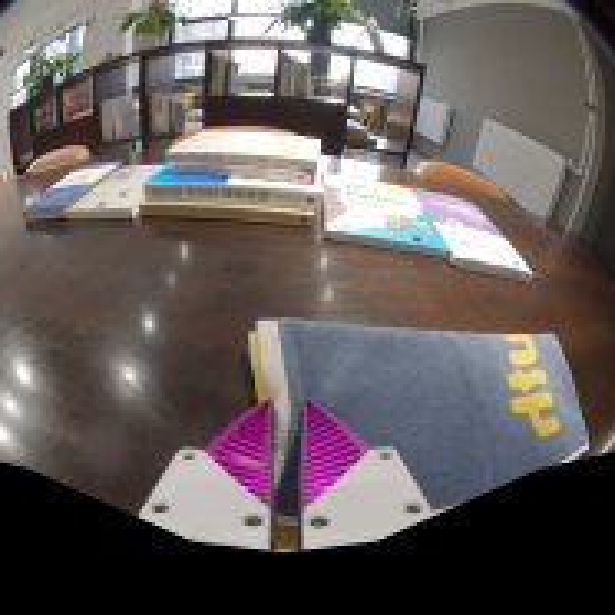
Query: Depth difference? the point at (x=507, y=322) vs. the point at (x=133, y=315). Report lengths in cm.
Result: 6.4
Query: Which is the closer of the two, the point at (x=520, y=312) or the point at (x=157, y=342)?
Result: point at (x=157, y=342)
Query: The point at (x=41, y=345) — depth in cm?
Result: 18.0
